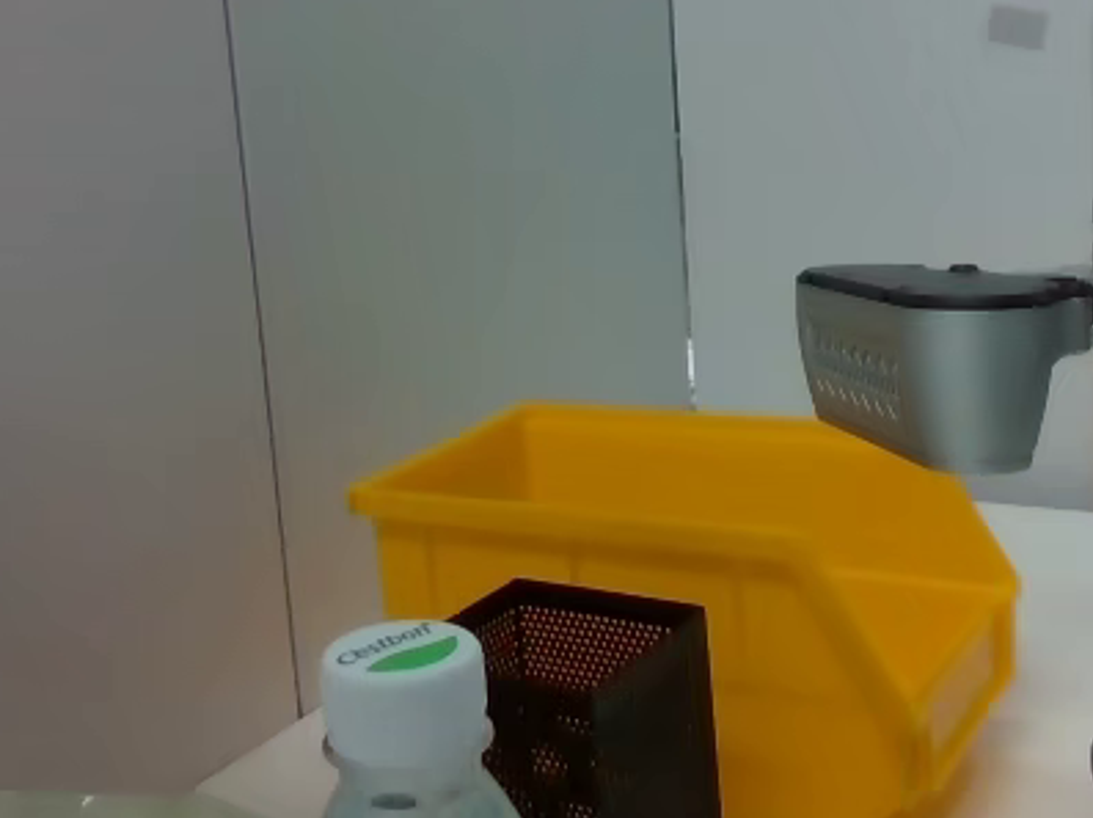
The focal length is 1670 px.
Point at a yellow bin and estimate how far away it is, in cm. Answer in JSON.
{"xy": [885, 703], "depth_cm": 55.1}
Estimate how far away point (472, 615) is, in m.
0.535
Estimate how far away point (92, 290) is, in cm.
61.8
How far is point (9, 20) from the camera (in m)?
0.582
